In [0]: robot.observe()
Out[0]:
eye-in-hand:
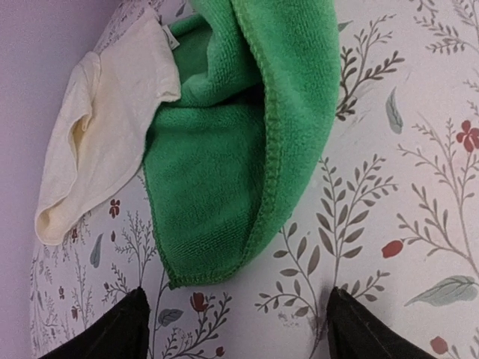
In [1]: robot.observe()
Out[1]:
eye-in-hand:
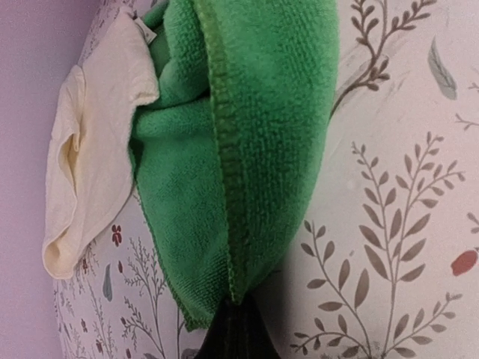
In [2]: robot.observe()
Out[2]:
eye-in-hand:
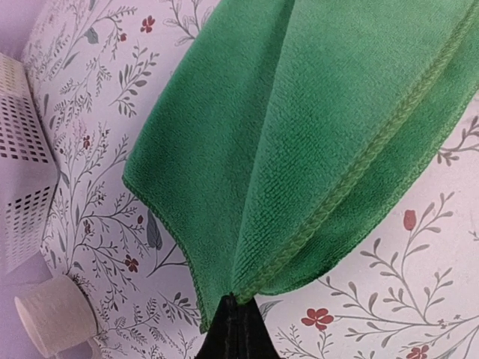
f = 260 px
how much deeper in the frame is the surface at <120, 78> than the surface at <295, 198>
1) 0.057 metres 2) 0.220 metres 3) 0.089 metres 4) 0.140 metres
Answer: 3
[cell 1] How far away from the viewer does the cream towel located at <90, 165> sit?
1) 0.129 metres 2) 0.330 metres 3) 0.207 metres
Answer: 3
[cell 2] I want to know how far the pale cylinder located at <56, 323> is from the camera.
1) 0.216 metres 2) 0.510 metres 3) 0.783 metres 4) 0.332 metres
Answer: 1
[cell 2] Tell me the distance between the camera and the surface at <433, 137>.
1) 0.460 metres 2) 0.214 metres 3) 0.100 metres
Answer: 3
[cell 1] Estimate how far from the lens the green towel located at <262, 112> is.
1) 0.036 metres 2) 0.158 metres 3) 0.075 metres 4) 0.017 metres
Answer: 3
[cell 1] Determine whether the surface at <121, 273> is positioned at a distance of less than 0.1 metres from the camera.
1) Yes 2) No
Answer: 2
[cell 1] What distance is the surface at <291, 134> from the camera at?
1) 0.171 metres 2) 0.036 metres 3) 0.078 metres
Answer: 3
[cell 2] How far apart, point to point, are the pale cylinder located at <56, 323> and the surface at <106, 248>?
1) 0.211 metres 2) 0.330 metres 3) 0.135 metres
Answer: 3
